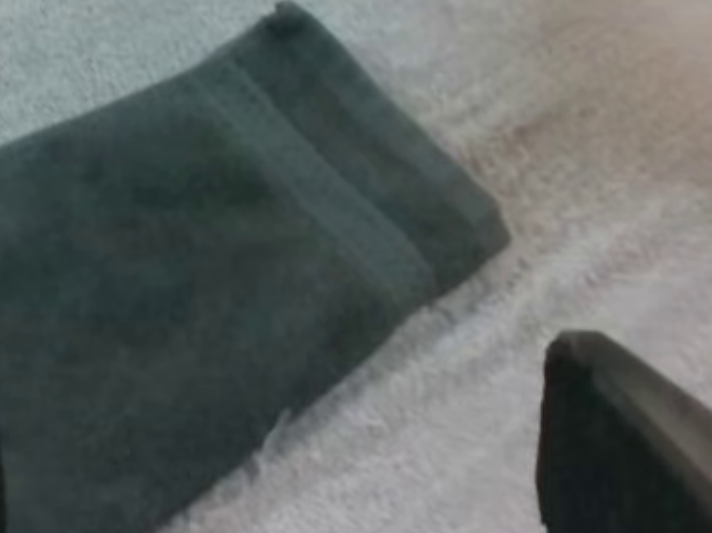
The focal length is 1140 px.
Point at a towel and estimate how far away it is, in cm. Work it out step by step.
Pixel: (162, 270)
Opposite edges: (16, 143), (184, 503)
Size in the image = √((184 − 16)² + (503 − 143)²) = 397 px
Physical size ≈ 13.0 cm
Distance = focal length × physical size ÷ size in the image = 1140 × 13.0 ÷ 397 = 37.3 cm
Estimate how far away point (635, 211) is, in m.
0.454
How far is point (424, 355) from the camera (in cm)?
39.0
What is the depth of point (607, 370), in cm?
9.1
